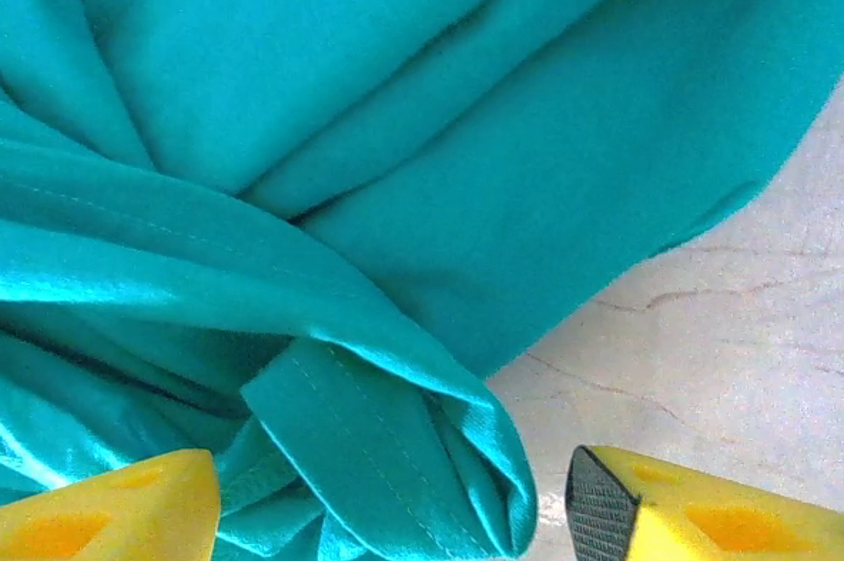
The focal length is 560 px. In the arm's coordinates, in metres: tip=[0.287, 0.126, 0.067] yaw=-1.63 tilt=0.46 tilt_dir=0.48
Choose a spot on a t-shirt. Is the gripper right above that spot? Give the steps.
T-shirt: pixel (362, 422)
Spot straight below the gripper: (404, 457)
Offset right in the image ≈ -0.007 m
Offset up in the image ≈ 0.007 m
Image right, in the arm's axes = (cos(yaw), sin(yaw)) = (cos(-1.63), sin(-1.63)) = (-0.059, -0.998)
Image up, in the arm's axes = (-sin(yaw), cos(yaw)) = (0.998, -0.059)
Move = offset right × image right + offset up × image up = -0.007 × (-0.059, -0.998) + 0.007 × (0.998, -0.059) = (0.007, 0.007) m
New position = tip + move = (0.287, 0.126) + (0.007, 0.007) = (0.294, 0.133) m
Distance to move = √(0.007² + 0.007²) = 0.010 m
Lined up (within 0.02 m)? 0.010 < 0.02, so yes
